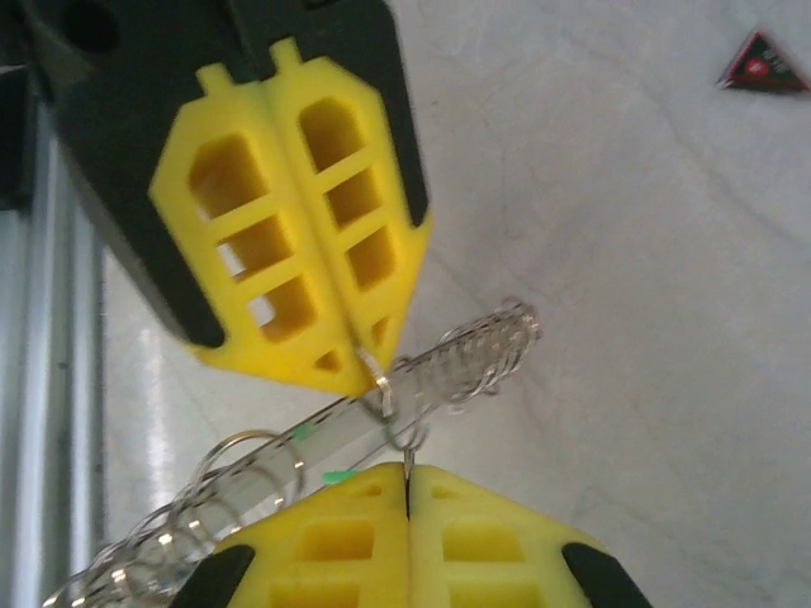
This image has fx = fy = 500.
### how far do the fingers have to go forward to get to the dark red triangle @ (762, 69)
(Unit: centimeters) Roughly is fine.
31 cm

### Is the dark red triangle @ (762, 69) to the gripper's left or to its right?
right

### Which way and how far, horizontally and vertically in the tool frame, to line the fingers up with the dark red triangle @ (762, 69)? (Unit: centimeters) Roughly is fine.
right by 25 cm; up by 7 cm

